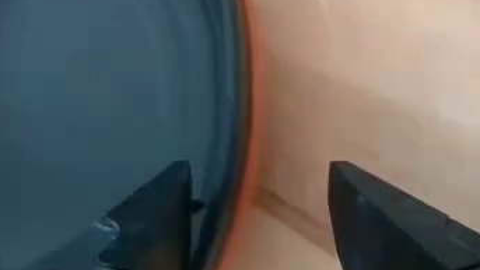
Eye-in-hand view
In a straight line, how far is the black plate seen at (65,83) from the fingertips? Around 93 millimetres.
